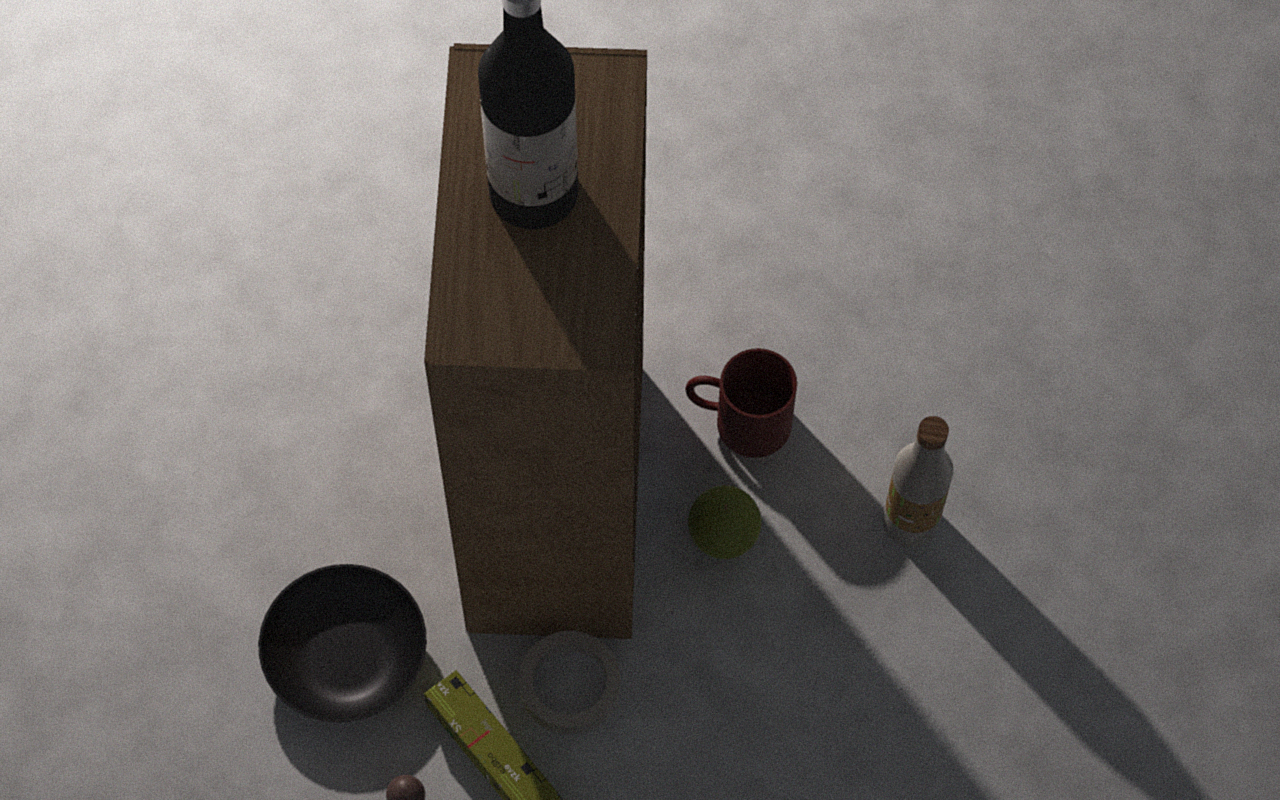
Please report the distance between the lens and pixel (748,527).
A) 2.72m
B) 4.37m
-> A
Please report the distance between the lens and the mug at (752,401).
A) 2.85m
B) 5.47m
C) 20.16m
D) 10.50m
-> A
Please report the distance between the lens and the bowl at (342,643).
A) 9.76m
B) 5.16m
C) 2.73m
D) 18.47m
-> C
Please report the distance between the lens and pixel (389,584).
A) 1.60m
B) 7.94m
C) 4.65m
D) 2.73m
-> D
